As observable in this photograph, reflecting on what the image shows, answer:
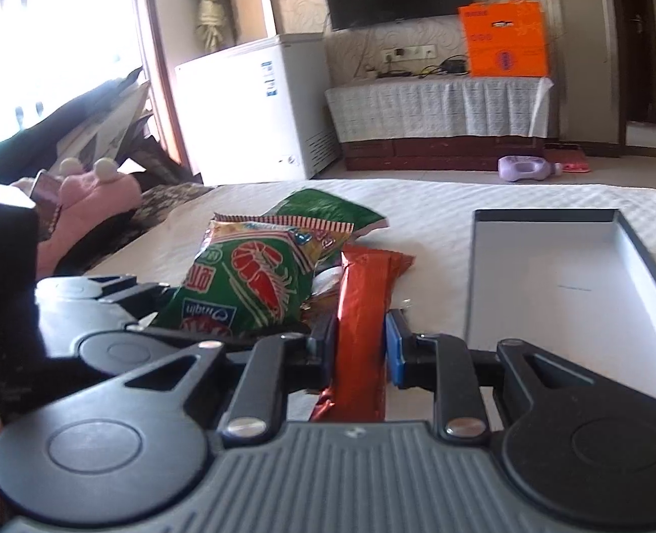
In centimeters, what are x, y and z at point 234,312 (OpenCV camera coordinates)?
(-5.1, 2.6, 20.1)

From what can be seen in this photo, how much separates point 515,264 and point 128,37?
269.0 cm

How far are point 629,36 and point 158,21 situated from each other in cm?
382.5

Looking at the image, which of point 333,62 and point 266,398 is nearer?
point 266,398

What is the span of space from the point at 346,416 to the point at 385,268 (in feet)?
0.206

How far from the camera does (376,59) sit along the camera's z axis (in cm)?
212.1

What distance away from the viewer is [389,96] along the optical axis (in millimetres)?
1829

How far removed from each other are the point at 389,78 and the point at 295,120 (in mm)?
630

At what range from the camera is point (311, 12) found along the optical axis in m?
2.122

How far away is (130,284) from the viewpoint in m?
0.227

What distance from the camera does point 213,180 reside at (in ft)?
8.036

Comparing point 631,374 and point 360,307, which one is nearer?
point 360,307

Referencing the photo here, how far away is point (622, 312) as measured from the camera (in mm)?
248

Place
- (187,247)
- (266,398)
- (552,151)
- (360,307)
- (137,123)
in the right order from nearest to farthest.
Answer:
(266,398)
(360,307)
(187,247)
(137,123)
(552,151)

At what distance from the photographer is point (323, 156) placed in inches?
87.14

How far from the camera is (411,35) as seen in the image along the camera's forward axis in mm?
1942

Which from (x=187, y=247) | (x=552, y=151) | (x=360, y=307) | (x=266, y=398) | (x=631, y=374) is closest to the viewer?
(x=266, y=398)

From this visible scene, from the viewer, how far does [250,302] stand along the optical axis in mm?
202

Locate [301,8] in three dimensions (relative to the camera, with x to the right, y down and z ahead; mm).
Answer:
(-222, -1761, 2130)

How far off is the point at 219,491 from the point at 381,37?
249.1 centimetres

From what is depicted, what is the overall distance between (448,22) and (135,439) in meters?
2.402

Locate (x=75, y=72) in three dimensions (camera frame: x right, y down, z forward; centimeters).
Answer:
(-159.4, -112.0, 167.9)

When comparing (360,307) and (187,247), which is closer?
(360,307)
